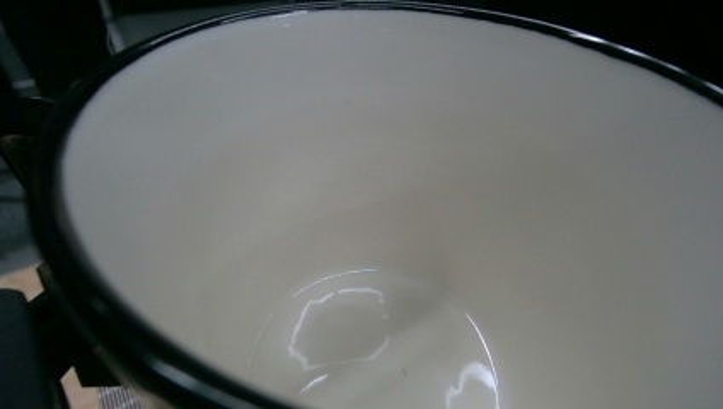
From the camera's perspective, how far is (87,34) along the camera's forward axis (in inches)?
65.82

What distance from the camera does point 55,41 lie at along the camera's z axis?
167.0 centimetres

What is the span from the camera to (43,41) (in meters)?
1.634

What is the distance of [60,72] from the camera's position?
1701 millimetres
